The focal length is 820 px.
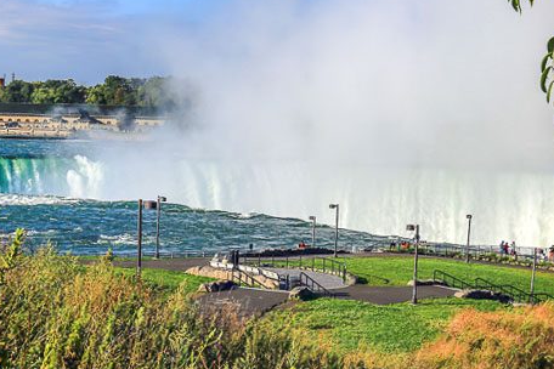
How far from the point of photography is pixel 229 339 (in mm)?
9911

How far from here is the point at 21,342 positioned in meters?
6.89

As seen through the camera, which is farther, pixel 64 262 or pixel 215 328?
pixel 64 262

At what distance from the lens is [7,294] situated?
791cm

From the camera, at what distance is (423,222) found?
70.0 metres

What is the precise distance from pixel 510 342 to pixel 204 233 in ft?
153

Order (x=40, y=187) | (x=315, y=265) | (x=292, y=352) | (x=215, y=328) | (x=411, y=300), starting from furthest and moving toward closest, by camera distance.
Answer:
(x=40, y=187)
(x=315, y=265)
(x=411, y=300)
(x=215, y=328)
(x=292, y=352)

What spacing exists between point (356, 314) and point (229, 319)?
40.3ft

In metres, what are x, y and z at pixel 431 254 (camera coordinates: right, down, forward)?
(9.35, 4.24, 50.19)

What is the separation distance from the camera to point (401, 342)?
1821 centimetres

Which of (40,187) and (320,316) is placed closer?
(320,316)

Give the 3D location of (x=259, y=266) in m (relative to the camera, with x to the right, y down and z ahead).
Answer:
(-0.79, 3.61, 36.12)

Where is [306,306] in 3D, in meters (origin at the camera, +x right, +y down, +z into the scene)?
(0.89, 3.68, 24.80)

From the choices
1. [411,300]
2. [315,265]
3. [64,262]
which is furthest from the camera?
[315,265]

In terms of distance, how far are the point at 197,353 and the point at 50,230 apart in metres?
49.1

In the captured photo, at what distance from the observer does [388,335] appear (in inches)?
754

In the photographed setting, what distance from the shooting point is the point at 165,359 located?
25.3ft

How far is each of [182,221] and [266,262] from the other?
3008 centimetres

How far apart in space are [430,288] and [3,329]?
95.1 ft

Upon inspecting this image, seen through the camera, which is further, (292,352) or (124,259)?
(124,259)

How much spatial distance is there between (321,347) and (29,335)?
18.1 ft

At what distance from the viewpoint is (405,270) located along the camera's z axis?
39989 millimetres

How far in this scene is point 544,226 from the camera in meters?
64.9
